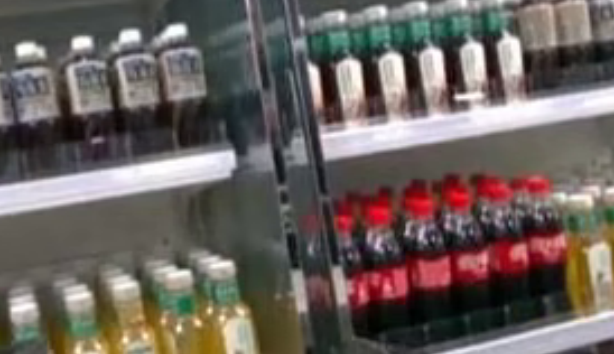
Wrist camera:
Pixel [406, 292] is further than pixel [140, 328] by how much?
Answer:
16.3cm
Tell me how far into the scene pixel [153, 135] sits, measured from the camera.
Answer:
107.3cm
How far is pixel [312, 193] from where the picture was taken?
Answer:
100.6cm
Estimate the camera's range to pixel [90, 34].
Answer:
133.4cm
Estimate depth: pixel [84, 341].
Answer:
98.4cm
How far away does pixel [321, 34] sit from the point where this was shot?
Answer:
119.5cm
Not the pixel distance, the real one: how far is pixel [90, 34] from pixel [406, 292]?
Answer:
72.0cm
